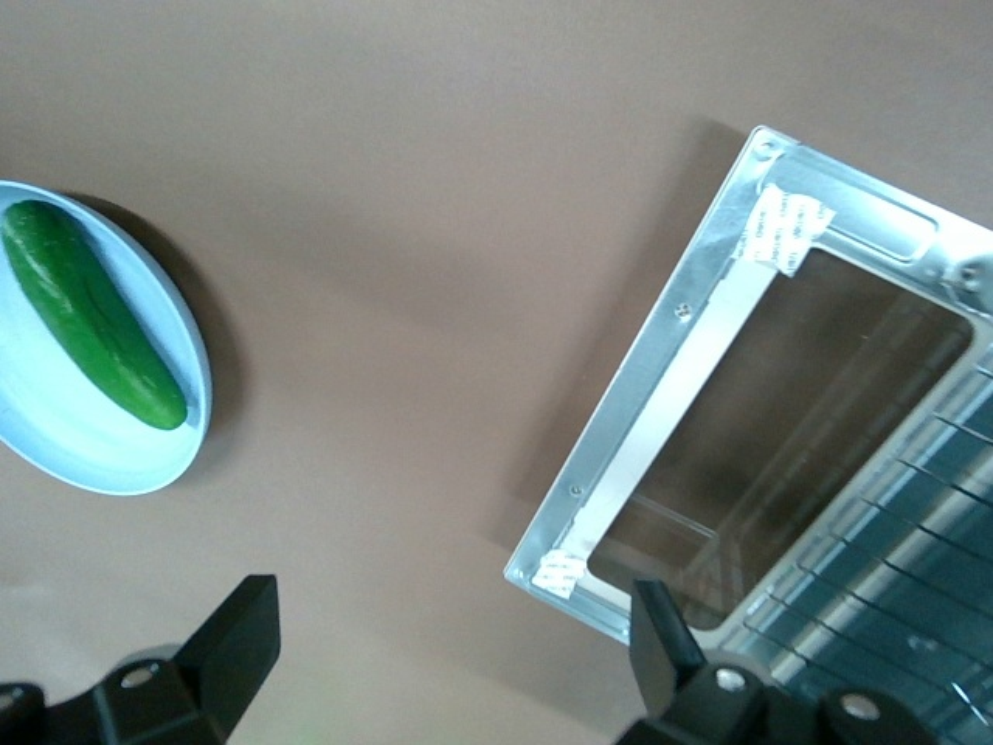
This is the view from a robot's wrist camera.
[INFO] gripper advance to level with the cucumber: 0.23 m.
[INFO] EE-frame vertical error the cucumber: Up 0.06 m.
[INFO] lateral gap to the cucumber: Left 0.25 m.
